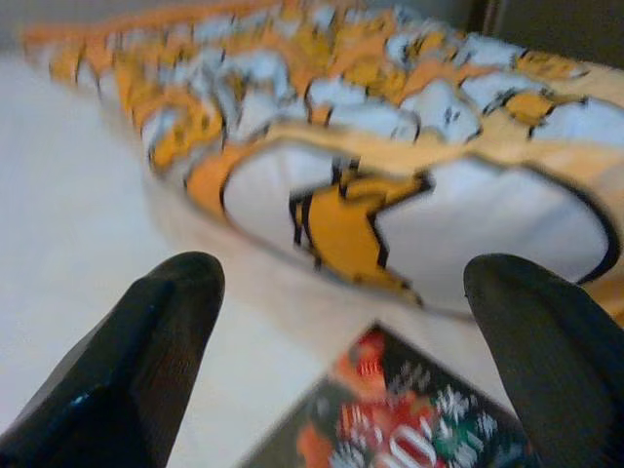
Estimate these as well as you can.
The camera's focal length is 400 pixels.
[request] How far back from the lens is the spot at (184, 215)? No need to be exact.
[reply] About 42 centimetres.
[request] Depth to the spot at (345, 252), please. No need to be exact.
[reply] About 27 centimetres.
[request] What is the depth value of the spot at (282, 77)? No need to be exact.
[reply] About 59 centimetres.
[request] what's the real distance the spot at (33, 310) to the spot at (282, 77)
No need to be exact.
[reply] About 44 centimetres.
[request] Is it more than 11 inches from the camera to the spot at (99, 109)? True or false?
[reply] True.
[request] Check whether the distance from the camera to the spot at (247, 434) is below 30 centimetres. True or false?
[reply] True.
